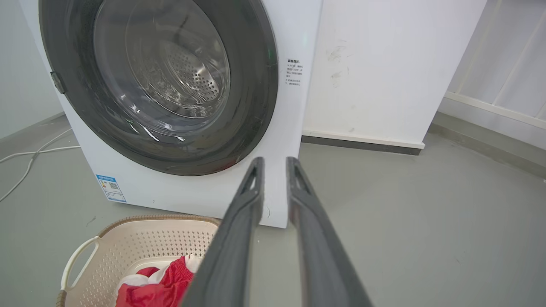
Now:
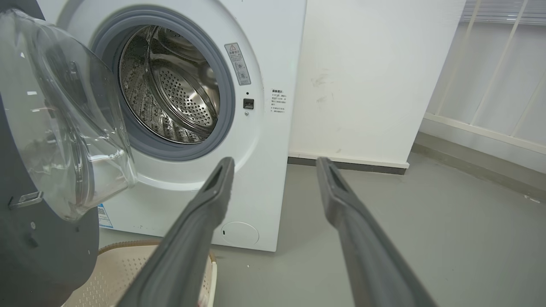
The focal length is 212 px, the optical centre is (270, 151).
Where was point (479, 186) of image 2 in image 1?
[497, 170]
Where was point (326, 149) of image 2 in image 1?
[339, 127]
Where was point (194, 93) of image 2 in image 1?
[202, 67]
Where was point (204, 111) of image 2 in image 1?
[213, 87]
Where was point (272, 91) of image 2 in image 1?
[287, 61]
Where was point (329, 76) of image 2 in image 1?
[346, 48]
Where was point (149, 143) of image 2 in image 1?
[158, 118]
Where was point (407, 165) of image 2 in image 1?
[422, 146]
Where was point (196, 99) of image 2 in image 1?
[204, 74]
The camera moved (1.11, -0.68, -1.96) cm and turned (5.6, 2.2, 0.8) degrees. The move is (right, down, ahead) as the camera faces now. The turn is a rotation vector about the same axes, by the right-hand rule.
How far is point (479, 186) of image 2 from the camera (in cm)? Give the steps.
In image 1: (497, 170)
Lens distortion: too large to triangulate
Depth: about 108.2 cm
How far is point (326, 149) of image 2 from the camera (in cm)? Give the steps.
In image 1: (339, 127)
Lens distortion: small
Corrected for the turn = (339, 127) rotated by (-5.6, -2.2, -0.8) degrees = (329, 147)
Disparity in x = 329 - 326 = 3 px, too small to triangulate
Depth: about 111.9 cm
